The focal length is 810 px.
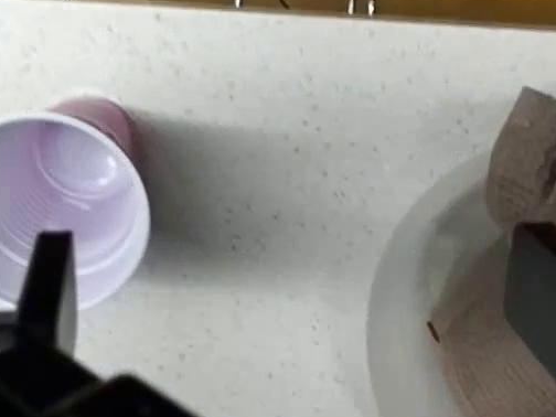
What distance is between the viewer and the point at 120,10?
41.5cm

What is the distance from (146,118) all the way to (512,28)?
196 mm

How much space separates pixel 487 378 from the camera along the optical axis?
41.5cm

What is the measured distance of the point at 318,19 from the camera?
1.392 ft

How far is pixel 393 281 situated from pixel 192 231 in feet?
0.397

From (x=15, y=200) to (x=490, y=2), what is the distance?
1032mm

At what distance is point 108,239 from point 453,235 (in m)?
0.196

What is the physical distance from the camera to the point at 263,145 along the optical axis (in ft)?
1.459

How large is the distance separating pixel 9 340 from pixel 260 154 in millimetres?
342

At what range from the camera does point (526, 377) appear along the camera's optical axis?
1.317 feet

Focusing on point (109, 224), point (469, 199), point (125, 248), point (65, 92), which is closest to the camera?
point (125, 248)

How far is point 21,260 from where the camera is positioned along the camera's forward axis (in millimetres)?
370

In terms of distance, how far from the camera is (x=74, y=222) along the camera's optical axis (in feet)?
1.365

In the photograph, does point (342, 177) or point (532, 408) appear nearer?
point (532, 408)

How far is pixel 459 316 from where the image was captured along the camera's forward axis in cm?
45.2

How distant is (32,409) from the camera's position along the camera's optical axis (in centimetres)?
9.4

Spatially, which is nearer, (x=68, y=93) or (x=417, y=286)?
(x=68, y=93)

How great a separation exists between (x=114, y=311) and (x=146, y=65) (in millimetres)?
149

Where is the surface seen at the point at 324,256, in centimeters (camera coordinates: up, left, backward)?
(-2.7, -2.5, -46.8)

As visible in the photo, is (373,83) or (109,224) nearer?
(109,224)

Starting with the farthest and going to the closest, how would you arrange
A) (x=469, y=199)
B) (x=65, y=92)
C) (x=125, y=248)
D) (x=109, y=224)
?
(x=469, y=199) > (x=65, y=92) > (x=109, y=224) > (x=125, y=248)

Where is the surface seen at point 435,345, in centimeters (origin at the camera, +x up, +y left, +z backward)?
(-7.5, -8.4, -46.8)

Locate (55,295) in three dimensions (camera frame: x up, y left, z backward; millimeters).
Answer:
(-14, 36, -128)
